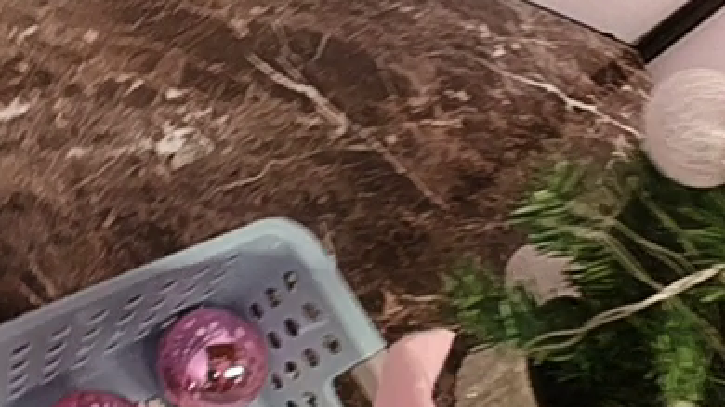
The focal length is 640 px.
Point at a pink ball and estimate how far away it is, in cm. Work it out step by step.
Location: (214, 367)
Endpoints: (160, 346), (265, 381)
Size in pixels = sqrt((265 - 160)^2 + (381 - 346)^2) = 111 px
Physical size: about 4.5 cm
Depth = focal length * physical size / size in pixels = 640 * 4.5 / 111 = 25.9 cm
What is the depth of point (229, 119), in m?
0.358
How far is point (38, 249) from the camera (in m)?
0.253
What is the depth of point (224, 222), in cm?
32.3
